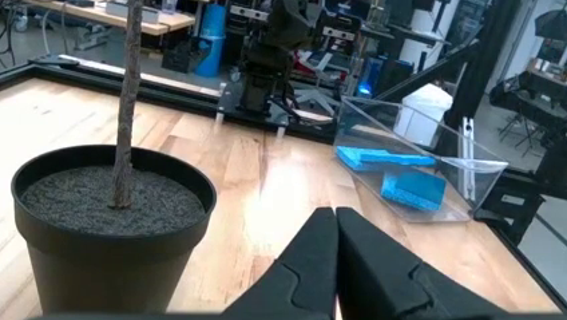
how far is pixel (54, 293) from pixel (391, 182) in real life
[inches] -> about 18.2 in
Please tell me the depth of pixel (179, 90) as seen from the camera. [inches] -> about 31.9 in
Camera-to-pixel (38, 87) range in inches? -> about 27.0 in
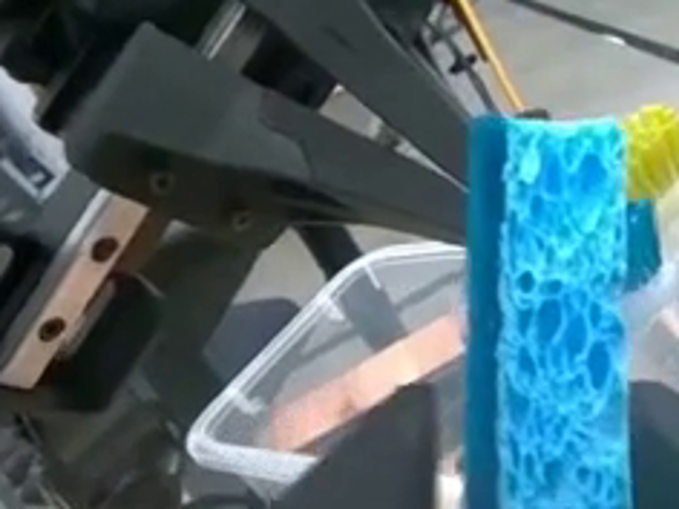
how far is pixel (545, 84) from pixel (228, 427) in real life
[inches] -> about 136.6 in
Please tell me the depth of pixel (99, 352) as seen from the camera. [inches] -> about 8.6 in
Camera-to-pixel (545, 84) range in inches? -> about 149.1 in
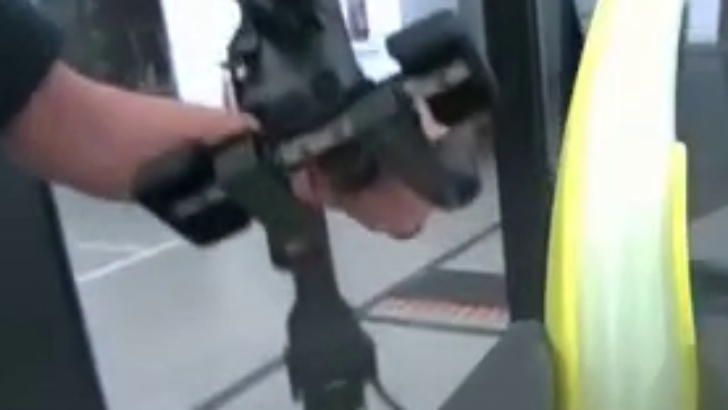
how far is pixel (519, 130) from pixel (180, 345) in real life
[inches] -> about 120.3 in
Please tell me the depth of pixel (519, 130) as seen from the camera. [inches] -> about 26.5 in
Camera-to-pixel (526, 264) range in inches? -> about 27.4 in
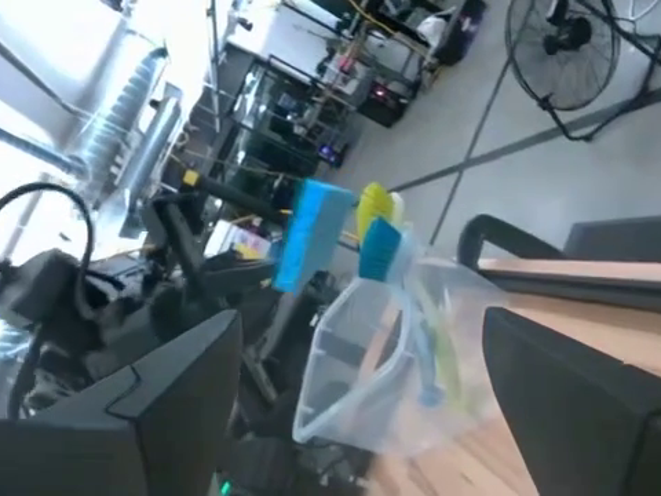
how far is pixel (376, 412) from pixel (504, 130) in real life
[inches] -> about 98.8 in
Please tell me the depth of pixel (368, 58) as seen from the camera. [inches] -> about 200.3 in
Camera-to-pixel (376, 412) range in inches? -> about 17.9 in
